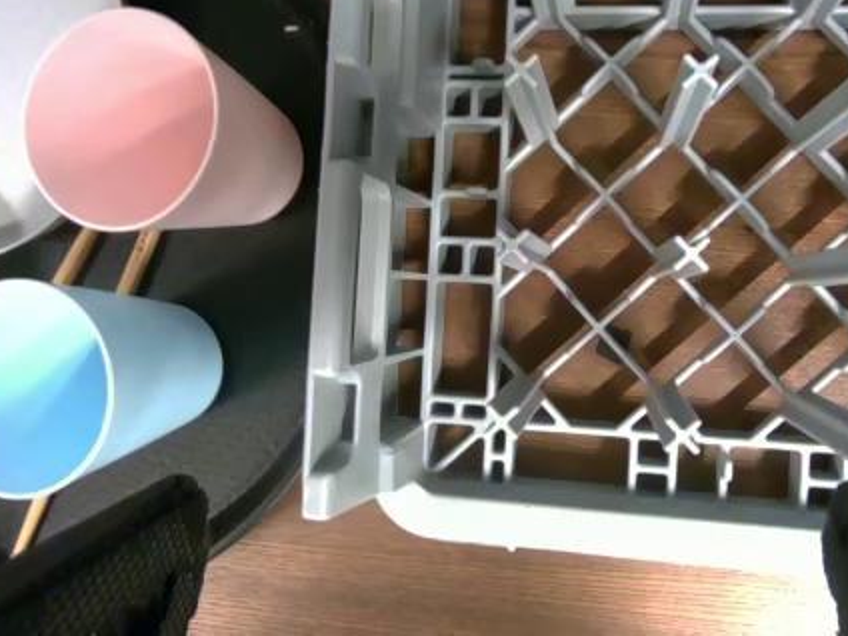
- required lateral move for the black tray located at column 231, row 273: left
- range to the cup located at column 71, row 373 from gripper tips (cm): 27
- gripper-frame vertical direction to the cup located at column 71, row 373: down
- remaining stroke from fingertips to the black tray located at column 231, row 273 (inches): 8
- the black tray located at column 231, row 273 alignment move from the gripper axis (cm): left: 13; down: 6
